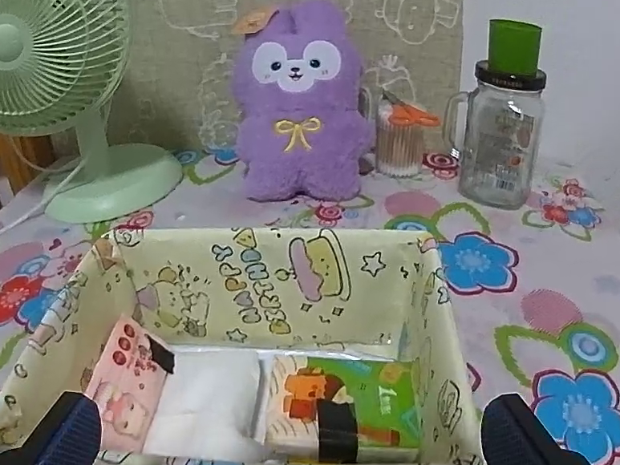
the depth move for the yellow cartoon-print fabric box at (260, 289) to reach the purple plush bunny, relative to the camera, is farther
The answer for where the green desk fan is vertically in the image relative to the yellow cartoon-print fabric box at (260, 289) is up.
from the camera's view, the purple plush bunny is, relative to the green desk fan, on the right.
